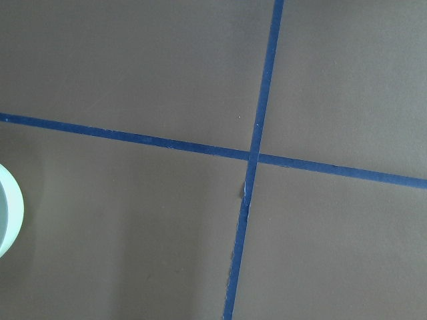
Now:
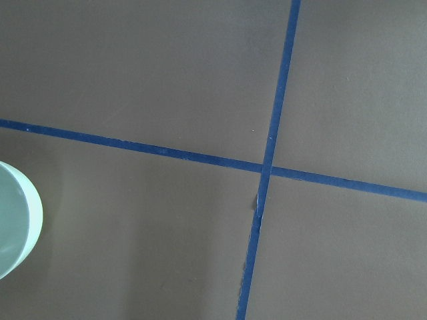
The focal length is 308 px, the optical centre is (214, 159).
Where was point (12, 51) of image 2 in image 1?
out of view
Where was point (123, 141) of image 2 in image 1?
[105, 130]
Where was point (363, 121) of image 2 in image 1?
[351, 105]
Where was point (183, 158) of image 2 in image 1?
[168, 146]
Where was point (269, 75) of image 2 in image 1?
[255, 59]
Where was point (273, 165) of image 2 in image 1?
[260, 152]
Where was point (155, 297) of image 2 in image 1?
[142, 288]
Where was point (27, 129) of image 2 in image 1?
[6, 119]
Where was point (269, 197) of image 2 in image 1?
[256, 185]
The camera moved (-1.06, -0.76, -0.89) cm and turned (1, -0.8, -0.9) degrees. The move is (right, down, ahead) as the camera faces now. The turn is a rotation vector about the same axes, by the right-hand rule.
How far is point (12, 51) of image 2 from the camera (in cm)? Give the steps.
Match in image 1: out of view, so can't triangulate
Depth by eye ≈ 37.6 cm
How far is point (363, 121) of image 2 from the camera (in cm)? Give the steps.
Match in image 1: (351, 105)
Lens distortion: small
Without the rotation = (351, 105) rotated by (-1, 0.8, 0.9) degrees = (357, 112)
Parallax in y = 112 − 121 = -9 px, too small to triangulate
Depth by eye ≈ 34.3 cm
